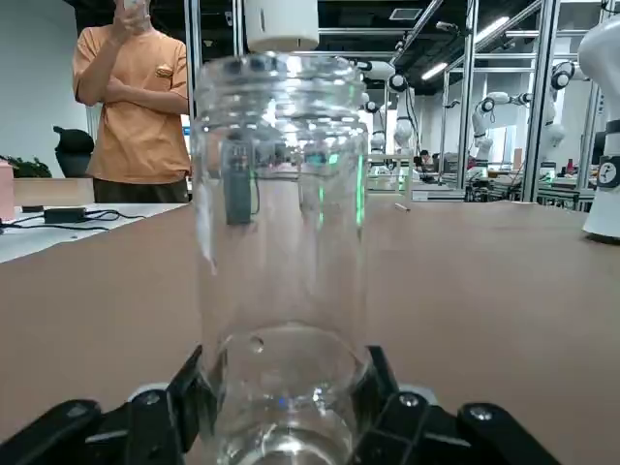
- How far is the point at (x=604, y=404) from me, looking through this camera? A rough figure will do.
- 214 mm
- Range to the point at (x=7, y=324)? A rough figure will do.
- 318 mm
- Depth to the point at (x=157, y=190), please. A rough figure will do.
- 1551 mm
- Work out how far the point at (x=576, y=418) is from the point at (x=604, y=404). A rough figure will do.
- 27 mm
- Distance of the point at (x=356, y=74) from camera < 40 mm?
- Nope
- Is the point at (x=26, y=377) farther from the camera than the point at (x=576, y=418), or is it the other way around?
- The point at (x=26, y=377)
